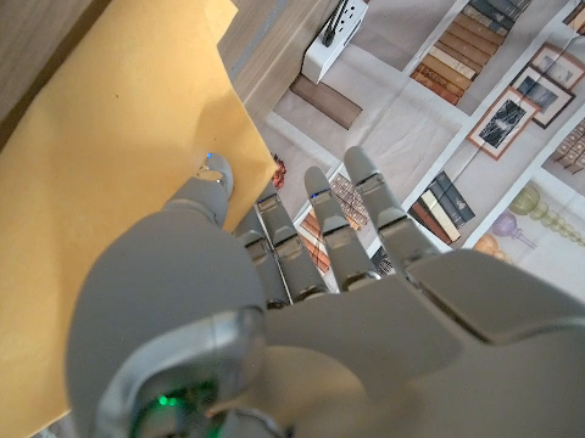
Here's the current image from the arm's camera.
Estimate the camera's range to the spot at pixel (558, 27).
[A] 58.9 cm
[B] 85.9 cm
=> A
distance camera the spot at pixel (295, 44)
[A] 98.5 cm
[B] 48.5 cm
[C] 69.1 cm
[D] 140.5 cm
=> B
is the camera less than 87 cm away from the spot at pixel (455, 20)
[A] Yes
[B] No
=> A
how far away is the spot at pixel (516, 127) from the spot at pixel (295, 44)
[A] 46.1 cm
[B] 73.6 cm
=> A
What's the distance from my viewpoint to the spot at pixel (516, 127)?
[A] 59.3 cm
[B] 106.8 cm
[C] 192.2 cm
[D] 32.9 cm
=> A
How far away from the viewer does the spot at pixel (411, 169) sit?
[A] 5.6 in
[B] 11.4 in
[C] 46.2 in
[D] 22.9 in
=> D
